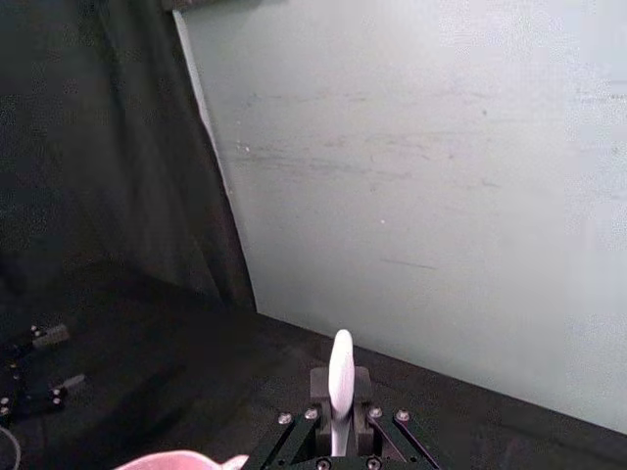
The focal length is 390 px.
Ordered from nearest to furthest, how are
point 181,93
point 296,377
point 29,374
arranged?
point 296,377
point 29,374
point 181,93

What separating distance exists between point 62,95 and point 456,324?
919 mm

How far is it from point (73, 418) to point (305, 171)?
58.1 cm

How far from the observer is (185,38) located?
0.832 meters

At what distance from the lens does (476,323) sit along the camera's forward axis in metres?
0.773

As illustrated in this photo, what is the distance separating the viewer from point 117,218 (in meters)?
0.893

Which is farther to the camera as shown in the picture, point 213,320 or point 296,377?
point 213,320

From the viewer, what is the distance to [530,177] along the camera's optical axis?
59.9 cm

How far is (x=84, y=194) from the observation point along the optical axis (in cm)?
83.7

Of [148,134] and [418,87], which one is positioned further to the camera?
[148,134]

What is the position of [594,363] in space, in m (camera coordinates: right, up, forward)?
(0.502, -0.229, 0.682)

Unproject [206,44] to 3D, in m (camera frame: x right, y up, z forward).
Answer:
(-0.228, 0.408, 0.817)

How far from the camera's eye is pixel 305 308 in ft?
3.411

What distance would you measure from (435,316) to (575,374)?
266 mm

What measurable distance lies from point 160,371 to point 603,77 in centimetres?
71.8

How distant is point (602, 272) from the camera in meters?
0.605

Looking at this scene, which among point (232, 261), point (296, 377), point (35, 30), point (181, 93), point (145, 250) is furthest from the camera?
point (232, 261)

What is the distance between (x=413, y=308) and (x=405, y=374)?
15.01 inches

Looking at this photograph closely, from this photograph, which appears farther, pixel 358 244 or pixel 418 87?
pixel 358 244

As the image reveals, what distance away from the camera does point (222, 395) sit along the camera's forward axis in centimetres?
49.2

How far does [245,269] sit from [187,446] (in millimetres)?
649

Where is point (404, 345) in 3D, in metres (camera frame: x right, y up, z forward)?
(0.215, -0.258, 0.907)

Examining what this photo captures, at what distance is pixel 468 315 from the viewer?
2.540 feet
